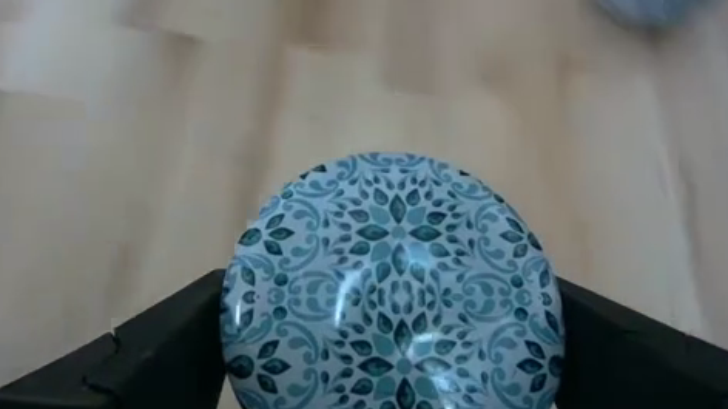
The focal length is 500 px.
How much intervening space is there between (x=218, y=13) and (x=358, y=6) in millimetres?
70

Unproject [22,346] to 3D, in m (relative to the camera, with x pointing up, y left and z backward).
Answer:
(-0.050, 0.119, -0.167)

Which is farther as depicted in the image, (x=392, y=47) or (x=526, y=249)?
(x=392, y=47)

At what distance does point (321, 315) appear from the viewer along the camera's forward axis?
82 mm

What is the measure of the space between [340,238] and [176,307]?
3.0 centimetres

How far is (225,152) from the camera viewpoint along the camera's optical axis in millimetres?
210

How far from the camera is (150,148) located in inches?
8.12

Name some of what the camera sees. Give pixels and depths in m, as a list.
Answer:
- round patterned tin (389, 310): 0.082 m

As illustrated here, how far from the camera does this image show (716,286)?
206 millimetres

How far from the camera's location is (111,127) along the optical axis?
20.9 centimetres

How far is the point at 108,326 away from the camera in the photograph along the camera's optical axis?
17.3 cm

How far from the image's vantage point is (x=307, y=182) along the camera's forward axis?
0.10m

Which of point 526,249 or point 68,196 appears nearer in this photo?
point 526,249

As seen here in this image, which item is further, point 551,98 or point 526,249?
point 551,98

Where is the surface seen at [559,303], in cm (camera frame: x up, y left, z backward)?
(-1.7, -3.4, -9.0)

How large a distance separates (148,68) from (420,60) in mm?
127

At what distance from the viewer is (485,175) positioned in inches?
8.60

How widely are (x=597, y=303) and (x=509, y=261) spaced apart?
18 millimetres
